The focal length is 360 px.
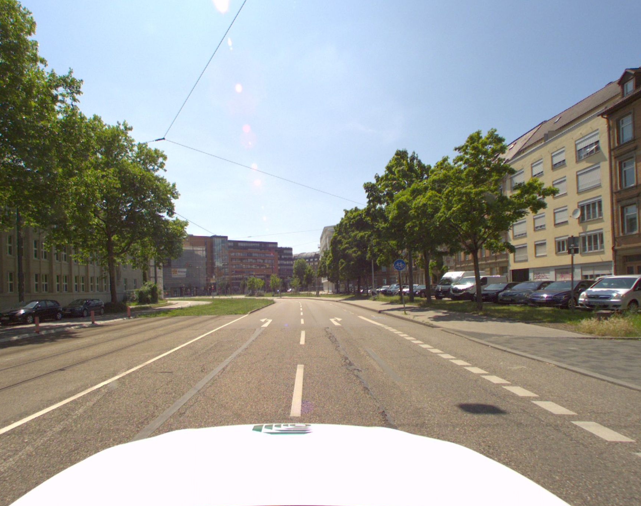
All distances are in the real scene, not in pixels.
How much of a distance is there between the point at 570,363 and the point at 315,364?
4840mm

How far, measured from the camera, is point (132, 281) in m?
54.1

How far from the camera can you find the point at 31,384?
5312mm

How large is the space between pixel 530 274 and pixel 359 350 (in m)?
40.5

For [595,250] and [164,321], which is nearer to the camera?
[164,321]

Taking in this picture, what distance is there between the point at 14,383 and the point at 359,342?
7.80 metres

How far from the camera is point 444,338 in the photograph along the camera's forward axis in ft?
35.9

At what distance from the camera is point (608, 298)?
1561 cm

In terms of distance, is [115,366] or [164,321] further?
[164,321]

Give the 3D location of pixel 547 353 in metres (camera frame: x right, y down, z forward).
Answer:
(4.92, 2.24, 8.46)

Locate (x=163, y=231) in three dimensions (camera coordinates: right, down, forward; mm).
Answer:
(-15295, -2013, 33304)

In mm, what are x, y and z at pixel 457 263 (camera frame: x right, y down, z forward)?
(20955, 1854, 59609)

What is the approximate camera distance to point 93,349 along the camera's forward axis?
29.1 ft

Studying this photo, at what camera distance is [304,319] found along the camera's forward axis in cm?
1778

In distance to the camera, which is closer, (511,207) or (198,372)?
(198,372)

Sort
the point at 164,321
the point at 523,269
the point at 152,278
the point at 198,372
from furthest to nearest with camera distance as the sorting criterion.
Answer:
1. the point at 152,278
2. the point at 523,269
3. the point at 164,321
4. the point at 198,372

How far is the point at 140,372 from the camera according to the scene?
6214 mm

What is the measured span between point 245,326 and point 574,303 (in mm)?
13128

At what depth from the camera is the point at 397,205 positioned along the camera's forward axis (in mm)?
18630

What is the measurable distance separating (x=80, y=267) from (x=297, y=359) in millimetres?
45062

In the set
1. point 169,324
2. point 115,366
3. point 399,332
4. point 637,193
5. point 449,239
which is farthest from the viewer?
point 637,193

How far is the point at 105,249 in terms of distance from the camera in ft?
125

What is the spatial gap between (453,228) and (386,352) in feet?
40.7
